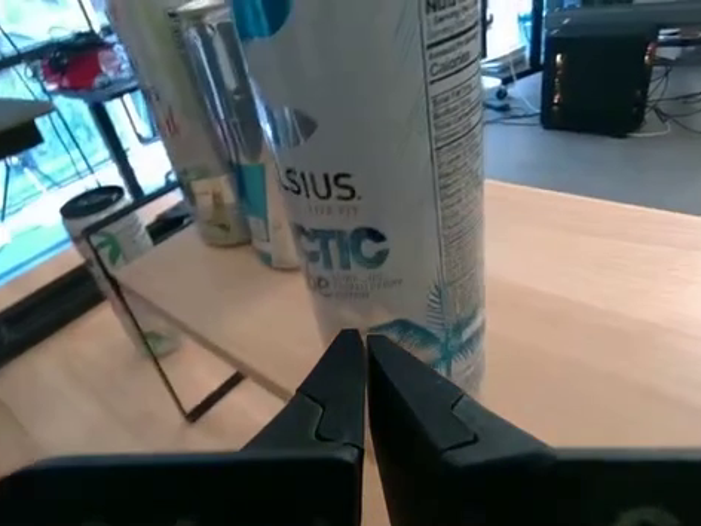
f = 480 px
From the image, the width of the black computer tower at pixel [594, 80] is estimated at 19.6 inches.
